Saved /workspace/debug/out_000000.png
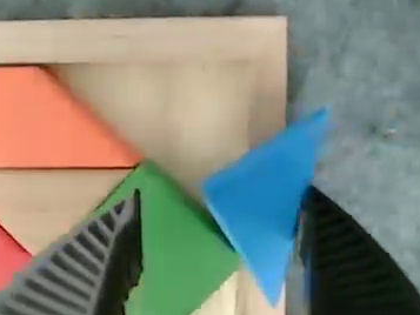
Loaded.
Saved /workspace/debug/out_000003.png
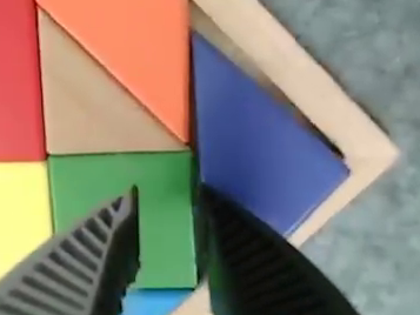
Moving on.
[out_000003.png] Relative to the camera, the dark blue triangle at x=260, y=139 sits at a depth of twelve centimetres.
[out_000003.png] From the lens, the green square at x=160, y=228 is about thirteen centimetres away.
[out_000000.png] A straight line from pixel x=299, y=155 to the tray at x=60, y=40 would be six centimetres long.
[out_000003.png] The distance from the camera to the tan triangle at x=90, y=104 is eleven centimetres.
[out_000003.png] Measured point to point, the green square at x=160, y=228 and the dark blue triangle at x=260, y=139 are three centimetres apart.
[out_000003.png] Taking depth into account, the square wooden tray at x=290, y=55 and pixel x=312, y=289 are five centimetres apart.
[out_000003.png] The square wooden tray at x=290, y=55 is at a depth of eleven centimetres.
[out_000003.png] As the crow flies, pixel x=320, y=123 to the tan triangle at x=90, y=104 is five centimetres.
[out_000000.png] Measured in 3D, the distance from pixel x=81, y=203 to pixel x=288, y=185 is five centimetres.
